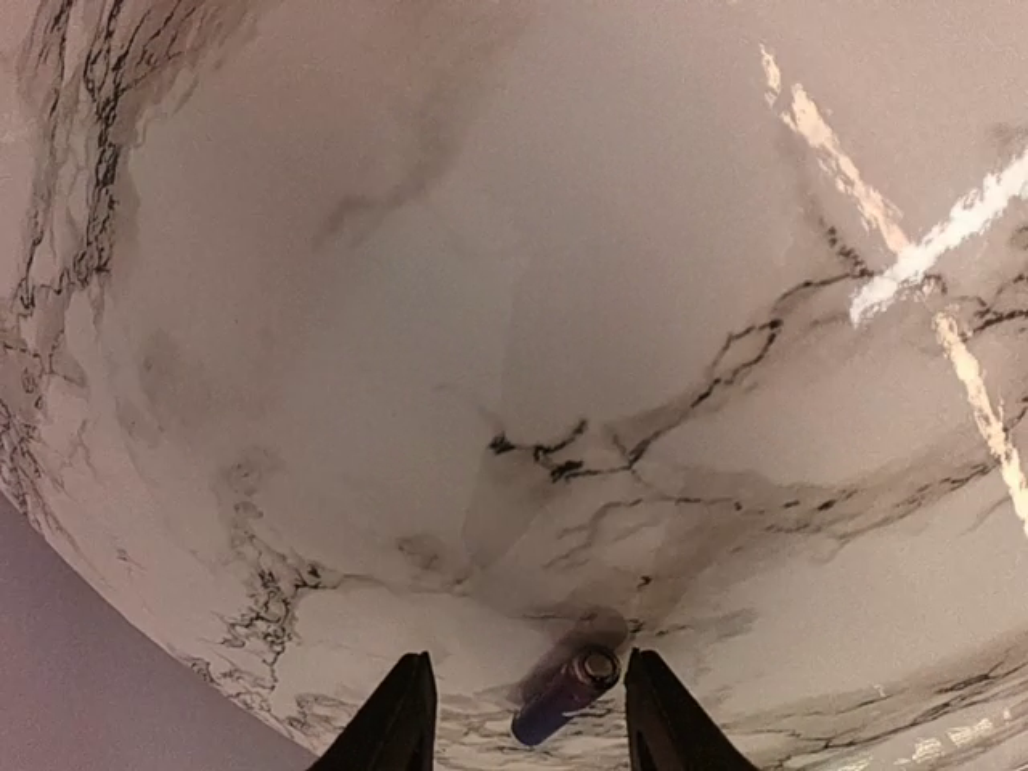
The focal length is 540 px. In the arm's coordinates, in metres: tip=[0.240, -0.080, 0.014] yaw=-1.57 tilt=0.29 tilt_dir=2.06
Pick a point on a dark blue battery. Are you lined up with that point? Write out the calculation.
Dark blue battery: pixel (590, 673)
Where the gripper would land: (543, 631)
Error right in the picture: about 0.011 m
Error up in the picture: about -0.004 m
Picture right, in the arm's axes = (cos(yaw), sin(yaw)) = (cos(-1.57), sin(-1.57)) = (0.001, -1.000)
Picture up, in the arm's axes = (-sin(yaw), cos(yaw)) = (1.000, 0.001)
Move = error right * picture right + error up * picture up = 0.011 * (0.001, -1.000) + (-0.004) * (1.000, 0.001) = (-0.004, -0.011) m
New position = tip + move = (0.240, -0.080) + (-0.004, -0.011) = (0.236, -0.091) m
Length of the move = sqrt((-0.004)^2 + (-0.011)^2) = 0.012 m
Lined up (within 0.02 m)? 0.012 < 0.02, so yes
